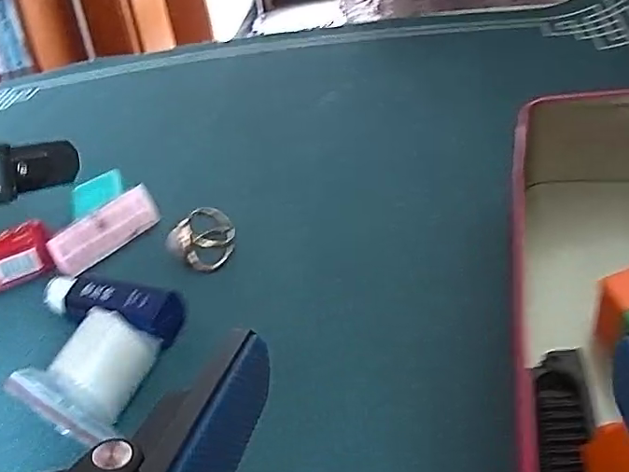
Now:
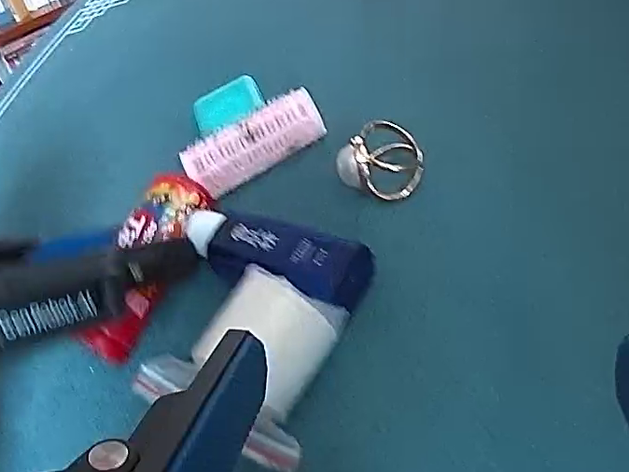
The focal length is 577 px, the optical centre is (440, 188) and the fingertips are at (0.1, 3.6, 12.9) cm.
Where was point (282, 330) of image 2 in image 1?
[113, 353]
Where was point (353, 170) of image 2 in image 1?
[177, 246]
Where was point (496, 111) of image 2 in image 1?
[298, 202]
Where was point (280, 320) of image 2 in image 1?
[112, 345]
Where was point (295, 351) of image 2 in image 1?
[122, 370]
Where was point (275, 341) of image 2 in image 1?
[107, 360]
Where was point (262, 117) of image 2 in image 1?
[111, 208]
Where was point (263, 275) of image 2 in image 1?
[101, 313]
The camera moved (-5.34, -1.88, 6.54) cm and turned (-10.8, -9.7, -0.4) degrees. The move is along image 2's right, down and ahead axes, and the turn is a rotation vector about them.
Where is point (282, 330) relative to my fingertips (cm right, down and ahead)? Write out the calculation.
Same point in image 1: (113, 353)
Lens distortion: too large to triangulate
Estimated depth: about 17.9 cm
Right of the camera: about -5.1 cm
Down from the camera: about 4.6 cm
Offset = (right, down, depth) - fingertips = (-5.1, 4.6, 17.9) - (0.1, 3.6, 12.9) = (-5.2, 1.0, 5.0) cm
Is that point where the fingertips would close? no
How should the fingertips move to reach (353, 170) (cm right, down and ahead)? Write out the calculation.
Same point in image 1: (177, 246)
Lens distortion: too large to triangulate
Estimated depth: about 24.2 cm
Right of the camera = (x - centre x) * depth / focal length = (353 - 440) * 24.2 / 577 = -3.6 cm
Down from the camera = (y - centre y) * depth / focal length = (170 - 188) * 24.2 / 577 = -0.8 cm
Offset = (right, down, depth) - fingertips = (-3.6, -0.8, 24.2) - (0.1, 3.6, 12.9) = (-3.7, -4.4, 11.3) cm
Is that point where the fingertips would close? no
